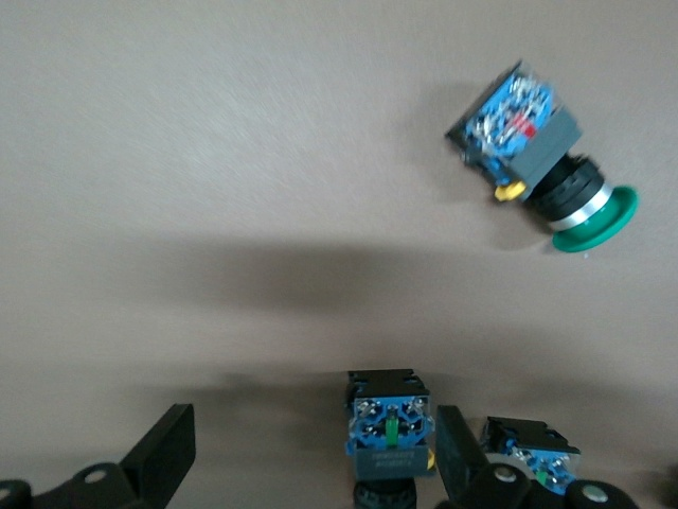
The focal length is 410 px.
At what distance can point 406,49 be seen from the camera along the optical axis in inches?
7.12

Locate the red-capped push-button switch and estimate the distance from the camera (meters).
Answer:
(390,424), 0.176 meters

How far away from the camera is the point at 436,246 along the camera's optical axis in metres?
0.195

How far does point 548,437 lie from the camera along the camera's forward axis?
18.8 cm

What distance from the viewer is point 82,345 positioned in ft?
0.621

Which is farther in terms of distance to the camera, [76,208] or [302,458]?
[302,458]

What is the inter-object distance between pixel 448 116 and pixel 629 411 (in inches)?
7.26

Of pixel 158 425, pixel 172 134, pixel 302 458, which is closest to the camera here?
pixel 158 425

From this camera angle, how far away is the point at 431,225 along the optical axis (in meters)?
0.194

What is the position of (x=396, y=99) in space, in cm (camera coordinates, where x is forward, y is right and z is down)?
(18.4, 2.4, -7.2)

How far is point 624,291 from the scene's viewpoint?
207 millimetres

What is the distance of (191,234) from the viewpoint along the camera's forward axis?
0.185 meters

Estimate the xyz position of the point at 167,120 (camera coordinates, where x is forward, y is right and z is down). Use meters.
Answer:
(0.177, -0.076, -0.060)

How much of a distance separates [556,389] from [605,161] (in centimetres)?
11.7

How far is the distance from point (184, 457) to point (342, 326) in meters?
0.087

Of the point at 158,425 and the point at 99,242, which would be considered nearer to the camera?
the point at 158,425

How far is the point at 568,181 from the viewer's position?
0.539 feet

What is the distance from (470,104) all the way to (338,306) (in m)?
0.112
